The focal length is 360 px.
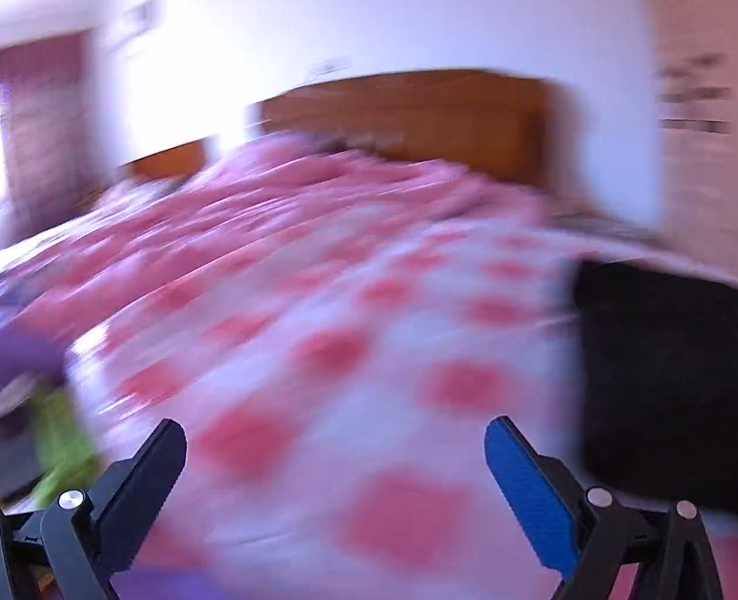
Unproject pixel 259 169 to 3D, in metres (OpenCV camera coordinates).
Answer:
(-0.486, -0.596, 1.535)

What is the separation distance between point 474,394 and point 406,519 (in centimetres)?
11.4

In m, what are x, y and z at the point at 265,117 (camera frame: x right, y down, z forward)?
(-0.657, -1.222, 2.146)

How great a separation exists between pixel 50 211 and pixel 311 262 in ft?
12.29

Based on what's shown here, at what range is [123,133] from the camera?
3.03 meters

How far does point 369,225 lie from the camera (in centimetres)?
64.2

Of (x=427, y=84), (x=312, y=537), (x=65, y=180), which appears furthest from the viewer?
(x=65, y=180)

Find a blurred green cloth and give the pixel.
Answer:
[67, 439]

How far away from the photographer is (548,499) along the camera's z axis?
0.226 feet

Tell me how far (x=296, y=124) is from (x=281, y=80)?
0.42 meters

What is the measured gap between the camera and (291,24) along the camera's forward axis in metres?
1.88

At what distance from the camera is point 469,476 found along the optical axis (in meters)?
0.20

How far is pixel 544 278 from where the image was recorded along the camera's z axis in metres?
0.42

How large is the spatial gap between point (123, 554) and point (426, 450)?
0.632ft

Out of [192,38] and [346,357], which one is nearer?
[346,357]

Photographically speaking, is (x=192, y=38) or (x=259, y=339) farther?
(x=192, y=38)

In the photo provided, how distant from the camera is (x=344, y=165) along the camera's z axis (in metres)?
1.52

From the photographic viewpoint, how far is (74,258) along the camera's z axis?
0.60 meters
